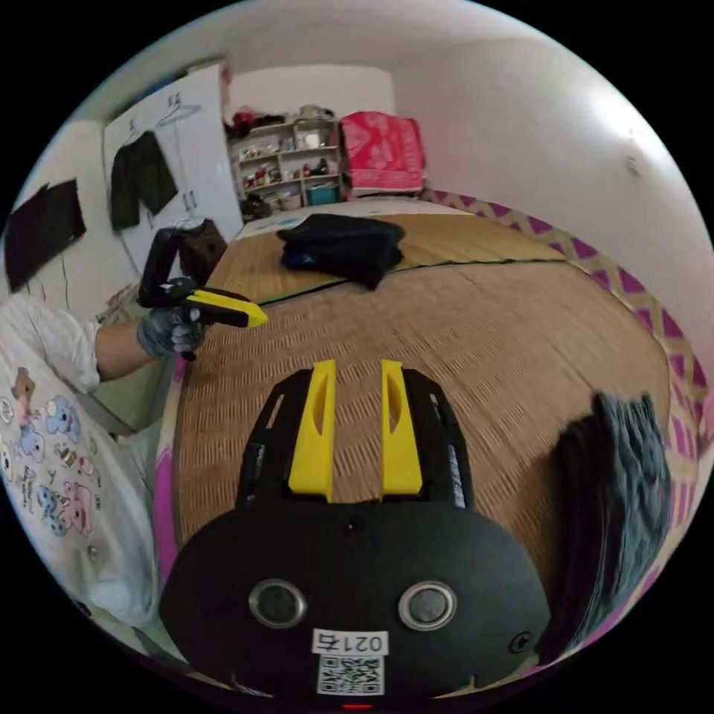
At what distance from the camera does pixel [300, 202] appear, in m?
2.193
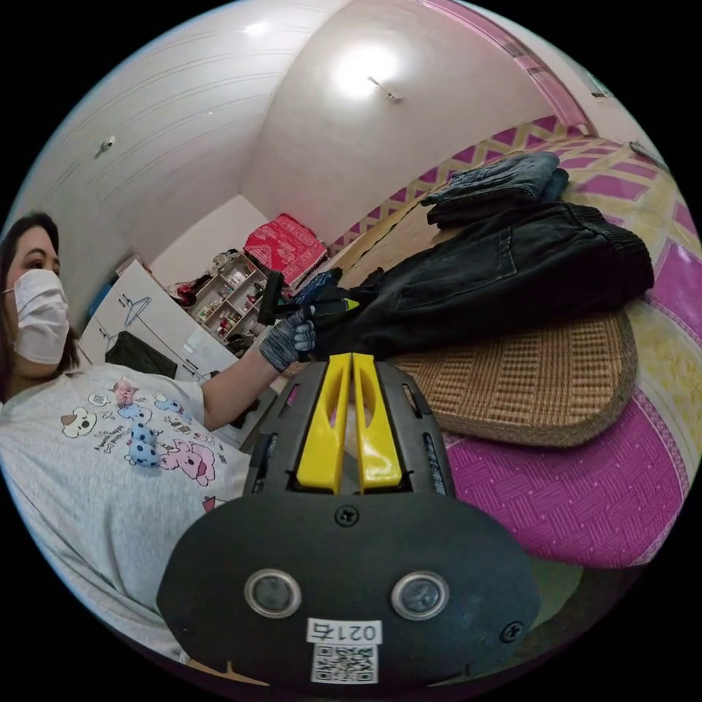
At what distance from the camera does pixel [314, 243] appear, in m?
3.051
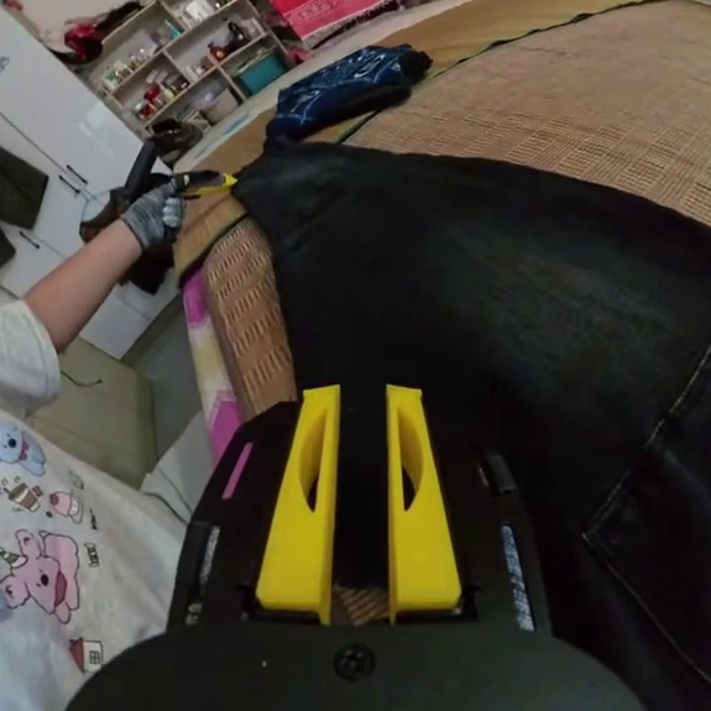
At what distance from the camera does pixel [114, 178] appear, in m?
1.873
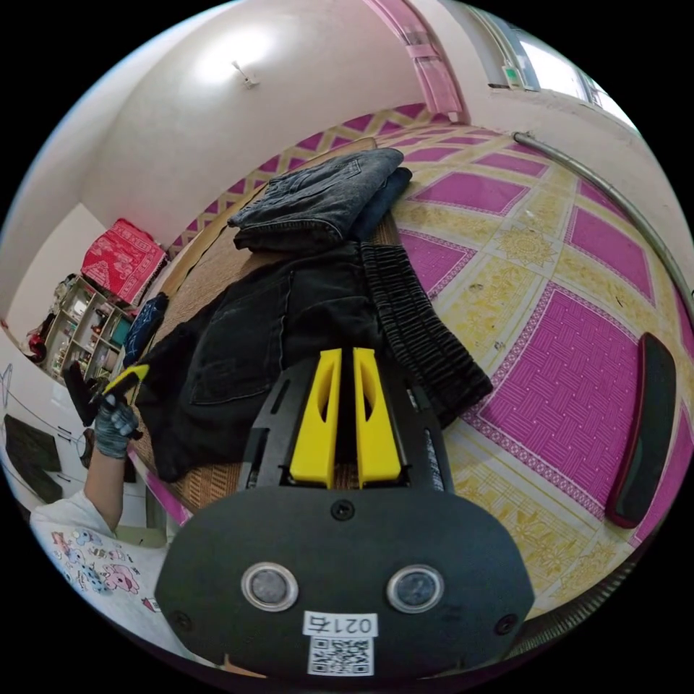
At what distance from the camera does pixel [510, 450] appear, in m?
0.122
